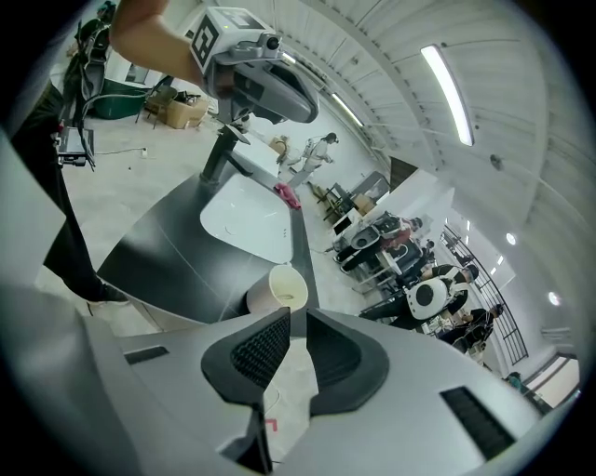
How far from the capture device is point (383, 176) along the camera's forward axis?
3286 millimetres

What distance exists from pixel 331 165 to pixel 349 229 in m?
2.546

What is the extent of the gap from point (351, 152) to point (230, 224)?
4.686m

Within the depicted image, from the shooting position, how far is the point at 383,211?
2896mm

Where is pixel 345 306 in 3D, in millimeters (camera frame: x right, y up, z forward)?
(654, -945, 1816)

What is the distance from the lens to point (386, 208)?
283.2 centimetres

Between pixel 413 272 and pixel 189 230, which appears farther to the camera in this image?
pixel 413 272

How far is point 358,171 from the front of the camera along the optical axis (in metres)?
4.146

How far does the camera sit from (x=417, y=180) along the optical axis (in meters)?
2.354

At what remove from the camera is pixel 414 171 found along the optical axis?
2.501 metres

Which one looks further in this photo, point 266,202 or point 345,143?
point 345,143

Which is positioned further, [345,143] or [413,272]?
[345,143]

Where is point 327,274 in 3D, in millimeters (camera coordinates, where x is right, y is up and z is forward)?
(434, -535, 2055)

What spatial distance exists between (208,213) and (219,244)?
104 millimetres

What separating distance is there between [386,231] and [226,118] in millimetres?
2332

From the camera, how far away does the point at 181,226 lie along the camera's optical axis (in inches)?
9.50

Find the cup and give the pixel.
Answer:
(277, 291)

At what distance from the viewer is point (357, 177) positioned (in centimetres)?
425.2
